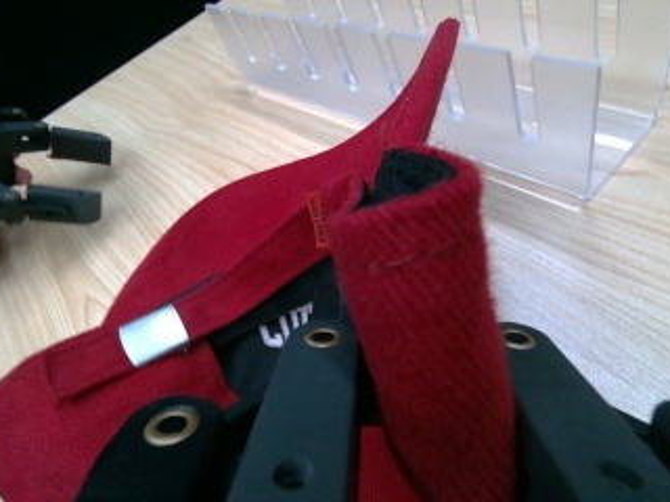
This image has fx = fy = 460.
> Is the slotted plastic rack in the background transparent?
Yes, it is transparent.
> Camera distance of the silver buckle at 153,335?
20.0 cm
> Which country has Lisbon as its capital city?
Lisbon is the capital city of Portugal.
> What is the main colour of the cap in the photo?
The cap is mainly red.
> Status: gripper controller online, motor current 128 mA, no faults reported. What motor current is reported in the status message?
128 mA
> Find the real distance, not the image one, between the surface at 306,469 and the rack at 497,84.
17.8 cm
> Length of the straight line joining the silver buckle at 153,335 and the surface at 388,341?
16.5 cm
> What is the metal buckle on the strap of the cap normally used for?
It is normally used to fasten the strap and adjust the fit of the cap.
